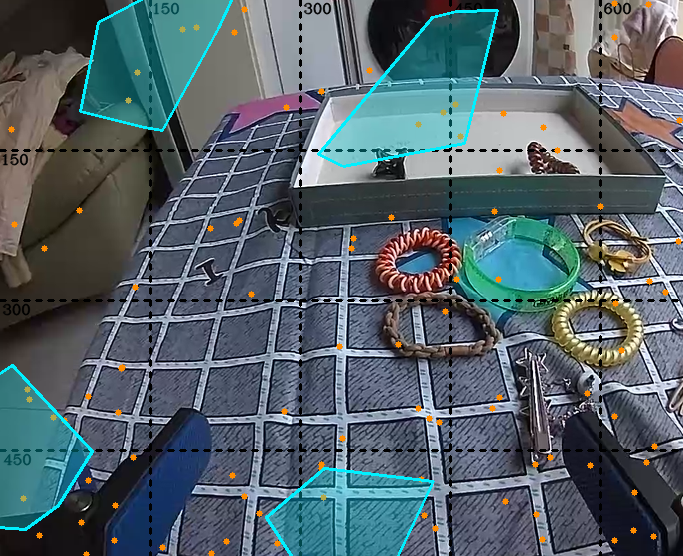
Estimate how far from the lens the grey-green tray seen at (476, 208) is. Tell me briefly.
It's 28.9 cm away.
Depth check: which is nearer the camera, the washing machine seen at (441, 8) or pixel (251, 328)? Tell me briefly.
pixel (251, 328)
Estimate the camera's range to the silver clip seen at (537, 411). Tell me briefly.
17.2 cm.
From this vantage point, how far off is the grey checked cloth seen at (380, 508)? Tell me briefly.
Depth: 16.1 cm.
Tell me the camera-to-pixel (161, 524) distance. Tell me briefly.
7.8 cm from the camera.
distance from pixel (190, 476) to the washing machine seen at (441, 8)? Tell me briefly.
~138.9 cm
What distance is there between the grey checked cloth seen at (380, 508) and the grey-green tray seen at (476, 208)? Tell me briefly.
That's roughly 21.2 cm.
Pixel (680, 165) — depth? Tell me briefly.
About 30.7 cm from the camera.
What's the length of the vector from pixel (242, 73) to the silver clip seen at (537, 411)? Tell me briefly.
Estimated: 109.8 cm.
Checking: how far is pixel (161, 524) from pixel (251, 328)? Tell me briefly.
Roughly 17.8 cm.
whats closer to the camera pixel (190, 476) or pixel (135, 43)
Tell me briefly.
The nearer one is pixel (190, 476).
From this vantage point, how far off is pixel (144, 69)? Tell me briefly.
Close to 98.5 cm.
